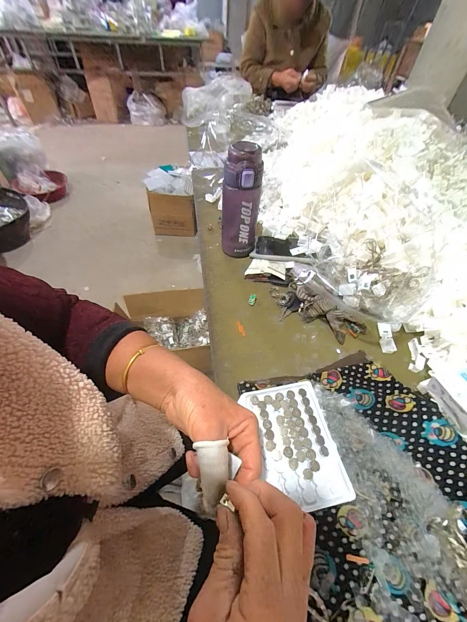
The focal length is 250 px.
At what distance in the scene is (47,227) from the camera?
1.724 metres

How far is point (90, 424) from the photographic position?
23.5 cm

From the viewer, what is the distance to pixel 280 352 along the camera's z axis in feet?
1.351

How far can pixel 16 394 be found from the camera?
19.8cm

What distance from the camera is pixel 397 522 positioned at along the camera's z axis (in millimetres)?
279

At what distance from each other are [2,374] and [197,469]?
0.608 ft

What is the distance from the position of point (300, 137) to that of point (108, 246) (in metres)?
1.355

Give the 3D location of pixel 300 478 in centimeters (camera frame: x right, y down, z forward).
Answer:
(7.3, 18.2, 27.2)

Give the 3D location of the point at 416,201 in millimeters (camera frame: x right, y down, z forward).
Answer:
(359, -216, 491)

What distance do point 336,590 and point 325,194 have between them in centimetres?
61.6

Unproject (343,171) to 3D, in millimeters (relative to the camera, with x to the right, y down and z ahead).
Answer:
(232, -294, 526)

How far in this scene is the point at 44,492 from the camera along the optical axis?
8.05 inches

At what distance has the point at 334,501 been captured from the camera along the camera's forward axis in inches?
10.26

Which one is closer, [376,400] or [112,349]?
[112,349]

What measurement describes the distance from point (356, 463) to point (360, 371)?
12.7 cm

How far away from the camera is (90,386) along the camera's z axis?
0.243 m

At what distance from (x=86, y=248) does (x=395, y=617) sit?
2037 millimetres

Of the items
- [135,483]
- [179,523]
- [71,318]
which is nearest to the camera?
[71,318]

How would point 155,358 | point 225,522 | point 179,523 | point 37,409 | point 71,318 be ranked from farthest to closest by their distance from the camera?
point 179,523 → point 71,318 → point 155,358 → point 37,409 → point 225,522

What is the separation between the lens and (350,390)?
0.361 m

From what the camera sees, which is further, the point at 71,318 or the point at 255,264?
the point at 255,264

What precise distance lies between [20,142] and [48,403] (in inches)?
96.29
